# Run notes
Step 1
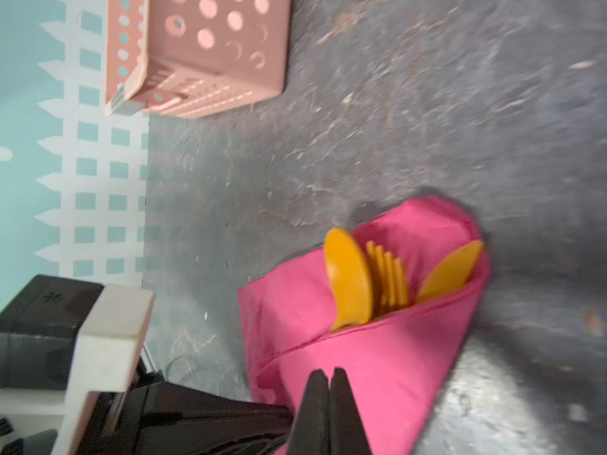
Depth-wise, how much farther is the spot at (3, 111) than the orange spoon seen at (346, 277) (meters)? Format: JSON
{"value_m": 0.397}
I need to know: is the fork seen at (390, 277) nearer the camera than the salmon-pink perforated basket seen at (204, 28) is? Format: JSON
{"value": true}
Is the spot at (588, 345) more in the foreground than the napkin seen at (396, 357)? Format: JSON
{"value": true}
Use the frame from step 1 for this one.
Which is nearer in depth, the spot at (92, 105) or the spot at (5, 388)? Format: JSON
{"value": "spot at (5, 388)"}
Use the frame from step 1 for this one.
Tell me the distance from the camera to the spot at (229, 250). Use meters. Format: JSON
{"value_m": 0.278}
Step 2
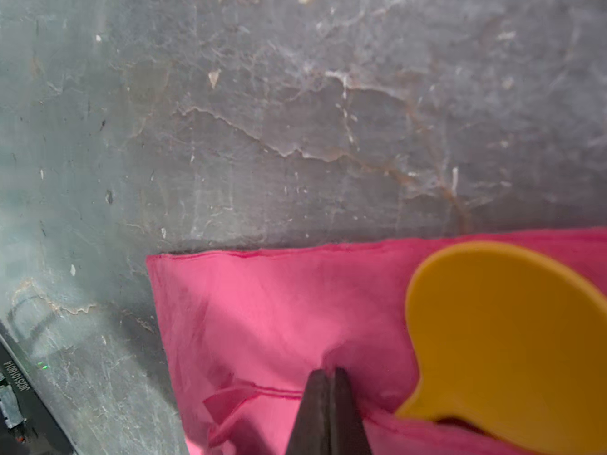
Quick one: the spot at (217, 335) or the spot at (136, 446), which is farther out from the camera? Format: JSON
{"value": "spot at (136, 446)"}
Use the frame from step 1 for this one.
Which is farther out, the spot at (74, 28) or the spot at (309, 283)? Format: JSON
{"value": "spot at (74, 28)"}
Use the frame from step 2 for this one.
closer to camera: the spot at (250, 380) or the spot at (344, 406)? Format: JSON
{"value": "spot at (344, 406)"}
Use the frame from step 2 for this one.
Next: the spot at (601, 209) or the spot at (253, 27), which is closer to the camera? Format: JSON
{"value": "spot at (601, 209)"}
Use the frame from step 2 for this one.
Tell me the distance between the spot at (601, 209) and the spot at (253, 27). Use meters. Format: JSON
{"value_m": 0.099}
